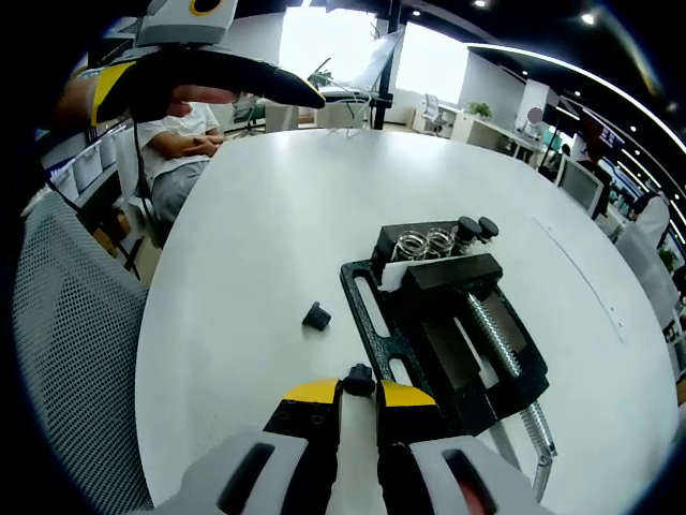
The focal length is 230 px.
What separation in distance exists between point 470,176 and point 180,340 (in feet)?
1.65

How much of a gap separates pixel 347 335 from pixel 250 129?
3.77 metres

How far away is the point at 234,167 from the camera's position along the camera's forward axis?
1.026ft

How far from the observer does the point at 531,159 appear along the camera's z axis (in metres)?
2.26

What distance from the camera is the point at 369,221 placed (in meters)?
0.23

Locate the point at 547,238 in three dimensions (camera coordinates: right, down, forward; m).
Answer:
(0.321, -0.056, 0.275)

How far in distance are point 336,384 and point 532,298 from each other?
0.21m

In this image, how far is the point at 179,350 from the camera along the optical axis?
11.8cm

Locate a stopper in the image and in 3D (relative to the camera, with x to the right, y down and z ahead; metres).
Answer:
[359, 378], at (0.003, 0.059, 0.118)

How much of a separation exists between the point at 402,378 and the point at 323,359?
50 mm

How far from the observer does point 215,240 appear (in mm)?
193

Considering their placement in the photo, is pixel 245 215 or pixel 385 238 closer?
pixel 385 238

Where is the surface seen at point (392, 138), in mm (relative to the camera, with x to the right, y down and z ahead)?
(98, -337, 500)

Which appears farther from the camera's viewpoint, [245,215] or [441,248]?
[245,215]

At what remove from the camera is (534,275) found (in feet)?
0.68

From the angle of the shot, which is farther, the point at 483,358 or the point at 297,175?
the point at 297,175

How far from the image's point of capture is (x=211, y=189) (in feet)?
0.86

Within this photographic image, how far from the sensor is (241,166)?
0.32 m
